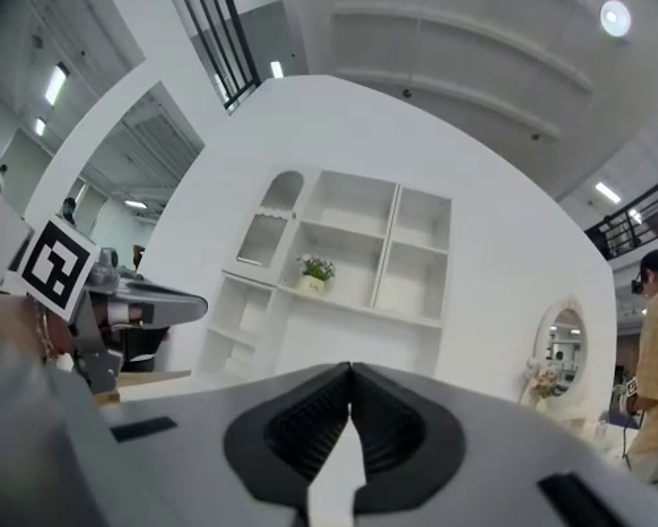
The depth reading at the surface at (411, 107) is 148.9 cm.
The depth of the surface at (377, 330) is 93.7 cm.
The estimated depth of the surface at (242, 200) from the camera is 127.7 cm.
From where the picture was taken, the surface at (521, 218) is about 102.2 cm away.
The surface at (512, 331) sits 81.9 cm from the camera.
